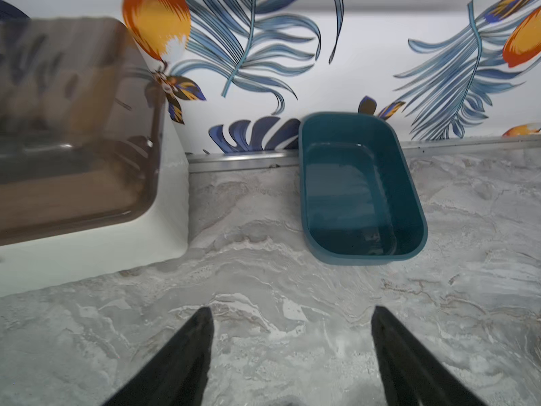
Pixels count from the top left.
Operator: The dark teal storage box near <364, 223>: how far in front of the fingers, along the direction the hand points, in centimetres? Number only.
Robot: 24.0
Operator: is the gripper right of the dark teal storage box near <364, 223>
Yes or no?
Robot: no
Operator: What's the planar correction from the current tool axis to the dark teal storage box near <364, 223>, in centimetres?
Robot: 11.3 right; 11.7 down
